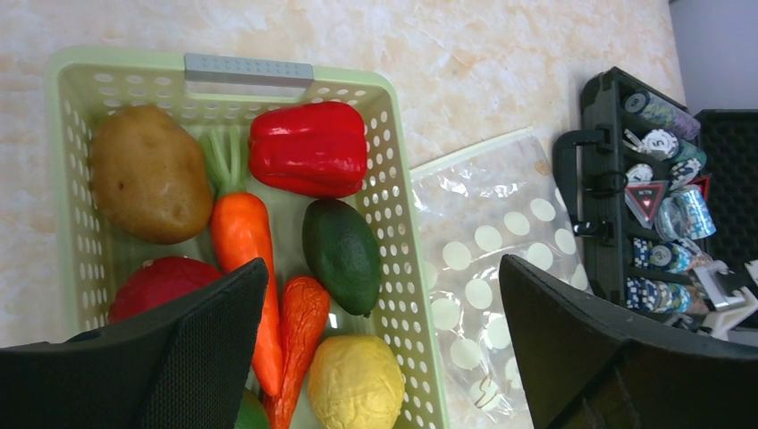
my fingertips and the yellow fruit @ [356, 375]: how far apart?
Answer:
14.5 cm
Tell me whether the jaws would still fall short of the red pepper once pushed 28 cm along their axis.
Answer:
nope
left or right for the red pepper
Answer:
left
